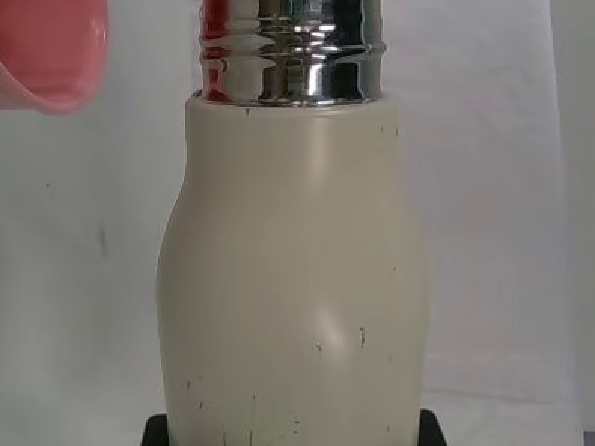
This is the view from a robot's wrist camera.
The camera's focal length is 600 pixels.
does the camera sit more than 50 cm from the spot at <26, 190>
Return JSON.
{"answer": false}

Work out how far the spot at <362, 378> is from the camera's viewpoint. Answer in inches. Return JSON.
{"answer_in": 5.3}

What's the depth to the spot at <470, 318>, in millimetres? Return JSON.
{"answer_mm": 499}

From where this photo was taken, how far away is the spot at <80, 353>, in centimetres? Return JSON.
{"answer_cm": 29.0}

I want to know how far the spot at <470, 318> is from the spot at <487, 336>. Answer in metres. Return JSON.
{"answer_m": 0.020}

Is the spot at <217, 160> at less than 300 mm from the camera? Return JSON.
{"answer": true}

